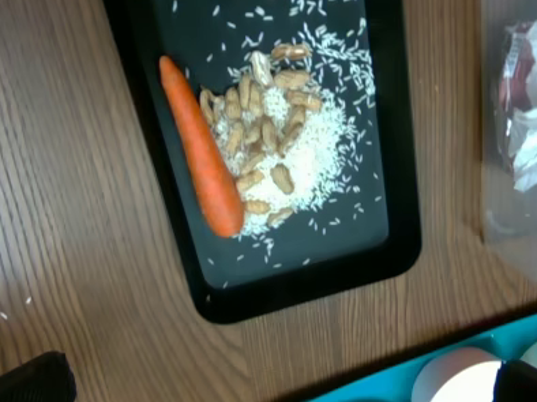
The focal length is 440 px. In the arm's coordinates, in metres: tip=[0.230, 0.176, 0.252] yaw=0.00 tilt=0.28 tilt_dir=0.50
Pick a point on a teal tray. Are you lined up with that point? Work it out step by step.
Teal tray: pixel (379, 391)
Where the gripper would land: (203, 164)
Gap right in the image: about 0.166 m
Gap up in the image: about -0.243 m
Image right, in the arm's axes = (cos(yaw), sin(yaw)) = (cos(0.00), sin(0.00)) = (1.000, 0.000)
Image up, in the arm's axes = (-sin(yaw), cos(yaw)) = (0.000, 1.000)
Move = gap right * image right + gap up * image up = 0.166 * (1.000, 0.000) + (-0.243) * (0.000, 1.000) = (0.166, -0.243) m
Goal = tip + move = (0.230, 0.176) + (0.166, -0.243) = (0.396, -0.067) m
Distance to move = sqrt(0.166^2 + (-0.243)^2) = 0.294 m
Lined up (within 0.02 m)? 0.294 >= 0.02, so no
